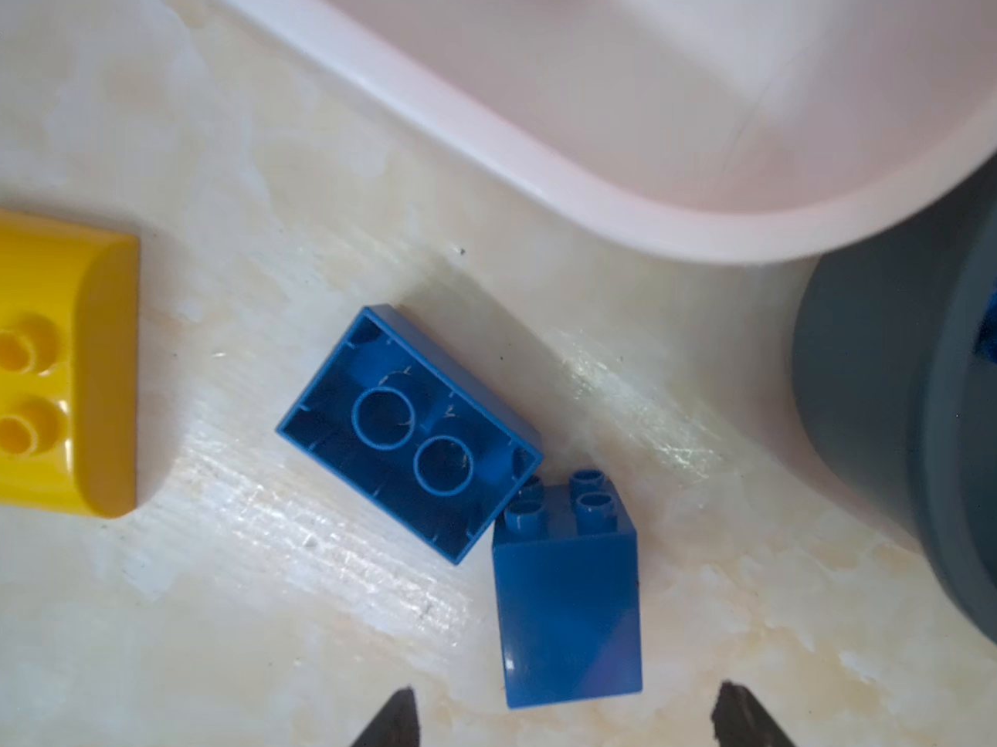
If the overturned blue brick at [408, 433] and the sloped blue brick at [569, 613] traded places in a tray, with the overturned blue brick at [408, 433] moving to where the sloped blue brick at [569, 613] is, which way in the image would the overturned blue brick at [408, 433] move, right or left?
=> right
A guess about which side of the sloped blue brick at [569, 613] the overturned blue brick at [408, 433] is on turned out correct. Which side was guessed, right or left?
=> left
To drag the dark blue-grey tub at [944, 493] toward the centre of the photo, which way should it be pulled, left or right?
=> left
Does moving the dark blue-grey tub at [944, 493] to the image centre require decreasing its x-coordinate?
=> yes
